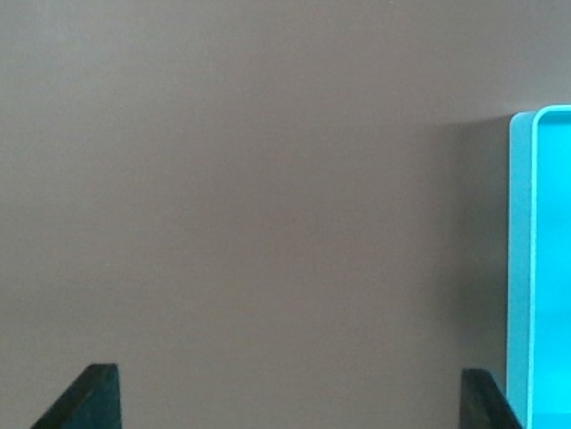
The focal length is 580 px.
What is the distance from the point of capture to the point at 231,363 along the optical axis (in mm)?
597

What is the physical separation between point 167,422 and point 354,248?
0.864 ft

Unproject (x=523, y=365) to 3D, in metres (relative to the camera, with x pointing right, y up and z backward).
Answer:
(0.201, -0.127, -0.482)

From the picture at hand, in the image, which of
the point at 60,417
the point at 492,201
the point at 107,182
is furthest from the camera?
the point at 107,182

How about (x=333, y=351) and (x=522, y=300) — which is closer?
(x=522, y=300)

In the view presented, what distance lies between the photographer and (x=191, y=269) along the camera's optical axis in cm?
58.1

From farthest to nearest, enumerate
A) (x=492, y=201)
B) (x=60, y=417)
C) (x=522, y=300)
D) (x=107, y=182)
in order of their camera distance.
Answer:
(x=107, y=182) > (x=492, y=201) > (x=522, y=300) > (x=60, y=417)

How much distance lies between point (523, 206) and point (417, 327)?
170 millimetres

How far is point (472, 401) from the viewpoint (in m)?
0.134

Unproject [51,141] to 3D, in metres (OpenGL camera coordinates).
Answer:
(-0.223, 0.071, -0.569)

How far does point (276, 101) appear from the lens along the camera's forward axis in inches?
21.20

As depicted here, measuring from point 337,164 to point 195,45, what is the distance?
0.172 metres

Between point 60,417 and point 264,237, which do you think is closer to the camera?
point 60,417

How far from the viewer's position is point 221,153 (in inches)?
21.82

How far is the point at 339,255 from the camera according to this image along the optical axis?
22.15 inches

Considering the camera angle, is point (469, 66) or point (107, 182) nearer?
point (469, 66)

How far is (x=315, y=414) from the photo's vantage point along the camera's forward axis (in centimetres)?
59.9

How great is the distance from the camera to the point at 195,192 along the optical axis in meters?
0.565

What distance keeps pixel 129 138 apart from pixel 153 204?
6.7 cm

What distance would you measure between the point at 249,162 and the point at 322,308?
0.159 m

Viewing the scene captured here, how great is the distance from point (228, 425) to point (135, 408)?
0.096 meters

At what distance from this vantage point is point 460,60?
0.513m

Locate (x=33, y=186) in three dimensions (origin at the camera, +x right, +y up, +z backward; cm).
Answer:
(-24.2, 2.8, -58.0)
